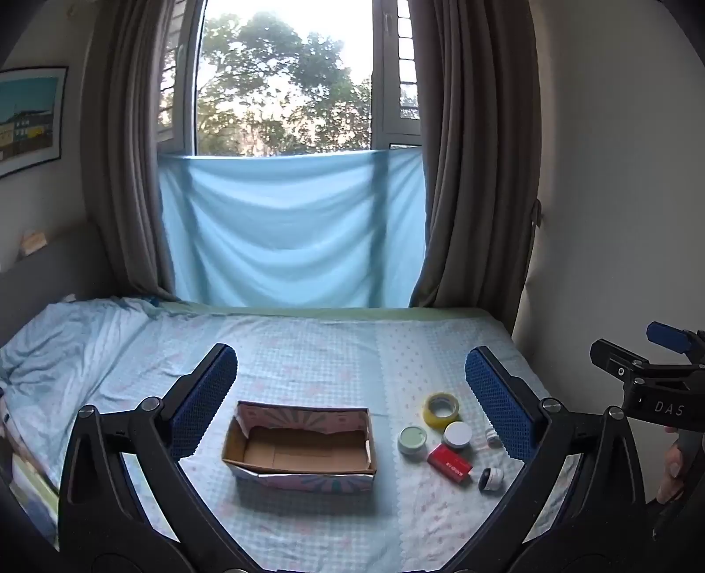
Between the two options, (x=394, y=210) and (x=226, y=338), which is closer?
(x=226, y=338)

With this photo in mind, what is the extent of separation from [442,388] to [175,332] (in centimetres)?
100.4

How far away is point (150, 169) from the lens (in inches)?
35.34

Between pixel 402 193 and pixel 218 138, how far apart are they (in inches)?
35.54

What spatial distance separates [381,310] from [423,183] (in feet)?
1.88

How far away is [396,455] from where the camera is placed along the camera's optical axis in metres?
0.53

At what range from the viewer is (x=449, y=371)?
0.77 m

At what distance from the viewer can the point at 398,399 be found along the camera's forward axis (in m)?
0.69

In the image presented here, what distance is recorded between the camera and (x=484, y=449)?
1.652 ft

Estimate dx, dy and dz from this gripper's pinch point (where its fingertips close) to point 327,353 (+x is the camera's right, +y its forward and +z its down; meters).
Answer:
(-0.085, 0.729, 0.240)

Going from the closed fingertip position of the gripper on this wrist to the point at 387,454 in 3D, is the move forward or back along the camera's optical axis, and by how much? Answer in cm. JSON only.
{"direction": "forward", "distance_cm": 40.2}

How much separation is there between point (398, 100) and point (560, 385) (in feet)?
4.27

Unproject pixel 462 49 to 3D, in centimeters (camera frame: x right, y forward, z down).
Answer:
(38.8, 66.3, -78.4)

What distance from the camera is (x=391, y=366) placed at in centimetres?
80.4

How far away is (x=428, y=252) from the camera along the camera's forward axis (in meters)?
1.03

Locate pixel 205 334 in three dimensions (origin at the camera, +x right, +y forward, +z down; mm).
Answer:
(-564, 909, 248)

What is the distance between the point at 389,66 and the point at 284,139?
568 mm

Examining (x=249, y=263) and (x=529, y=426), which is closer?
(x=529, y=426)

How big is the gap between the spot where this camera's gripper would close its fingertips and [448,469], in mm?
562

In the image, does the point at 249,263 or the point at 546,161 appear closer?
the point at 546,161

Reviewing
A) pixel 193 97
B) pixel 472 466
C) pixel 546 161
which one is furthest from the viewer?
pixel 193 97

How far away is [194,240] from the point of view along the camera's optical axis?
47.61 inches

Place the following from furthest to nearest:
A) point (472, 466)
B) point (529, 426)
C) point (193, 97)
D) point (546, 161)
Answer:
point (193, 97) > point (546, 161) > point (472, 466) > point (529, 426)

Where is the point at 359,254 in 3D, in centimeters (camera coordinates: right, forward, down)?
(3.0, 124.1, -7.3)

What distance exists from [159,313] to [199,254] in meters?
0.38

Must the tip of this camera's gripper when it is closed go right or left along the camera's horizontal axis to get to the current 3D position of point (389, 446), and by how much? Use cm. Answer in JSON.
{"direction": "right", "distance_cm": 8.9}

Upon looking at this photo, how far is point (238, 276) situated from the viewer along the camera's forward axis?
1281 millimetres
